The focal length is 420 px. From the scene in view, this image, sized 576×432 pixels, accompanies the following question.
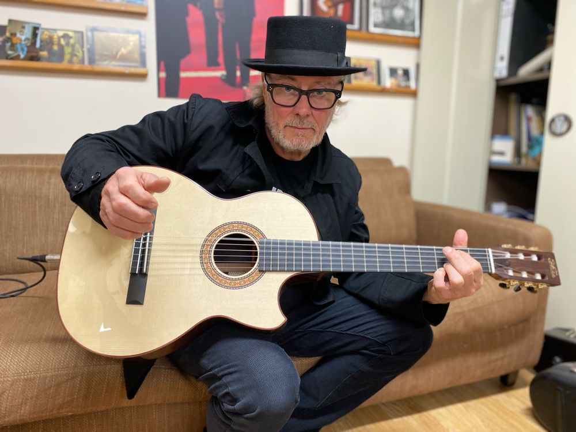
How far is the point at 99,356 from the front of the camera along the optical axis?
1.03 m

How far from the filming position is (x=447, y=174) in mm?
2406

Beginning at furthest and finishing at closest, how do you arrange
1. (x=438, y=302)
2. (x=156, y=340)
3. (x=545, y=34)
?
(x=545, y=34)
(x=438, y=302)
(x=156, y=340)

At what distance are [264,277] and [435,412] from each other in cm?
100

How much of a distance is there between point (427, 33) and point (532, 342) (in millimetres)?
1626

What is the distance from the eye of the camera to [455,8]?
88.4 inches

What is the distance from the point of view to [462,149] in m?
2.34

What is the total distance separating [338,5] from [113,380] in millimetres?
1937

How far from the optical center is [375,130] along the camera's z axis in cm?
236

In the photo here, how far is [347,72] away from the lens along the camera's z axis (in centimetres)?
110

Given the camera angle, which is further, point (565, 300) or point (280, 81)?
point (565, 300)

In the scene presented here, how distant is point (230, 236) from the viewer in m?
1.05

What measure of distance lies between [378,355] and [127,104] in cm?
144

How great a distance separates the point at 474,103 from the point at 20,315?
2.28m

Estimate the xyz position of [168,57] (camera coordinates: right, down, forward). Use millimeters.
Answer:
(-521, -691, 1812)

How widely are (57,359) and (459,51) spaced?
2.33 metres

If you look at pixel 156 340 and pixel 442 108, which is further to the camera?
pixel 442 108

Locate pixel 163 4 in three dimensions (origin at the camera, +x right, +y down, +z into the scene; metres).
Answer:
(-0.53, -0.90, 1.77)

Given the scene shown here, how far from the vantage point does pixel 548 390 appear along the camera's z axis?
4.60 feet

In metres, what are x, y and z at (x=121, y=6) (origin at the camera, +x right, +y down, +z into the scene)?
(-0.68, -0.86, 1.70)

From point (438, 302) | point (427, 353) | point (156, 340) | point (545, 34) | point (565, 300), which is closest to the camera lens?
point (156, 340)

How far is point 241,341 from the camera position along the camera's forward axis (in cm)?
101

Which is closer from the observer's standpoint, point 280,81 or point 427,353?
point 280,81
